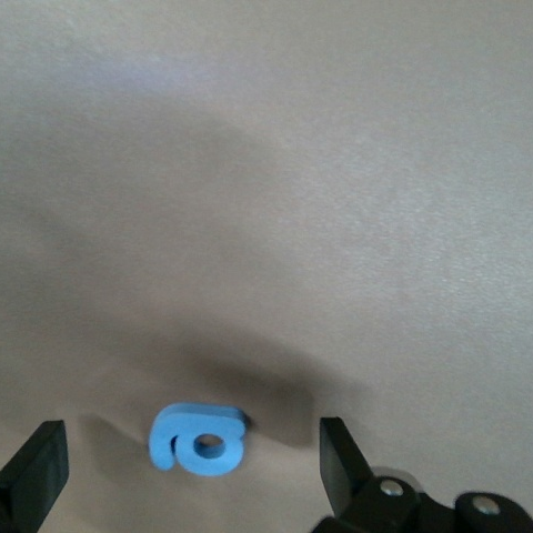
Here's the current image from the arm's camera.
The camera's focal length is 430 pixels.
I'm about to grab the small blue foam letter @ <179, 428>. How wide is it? 3.2 centimetres
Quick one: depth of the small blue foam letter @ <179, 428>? 14.9 centimetres
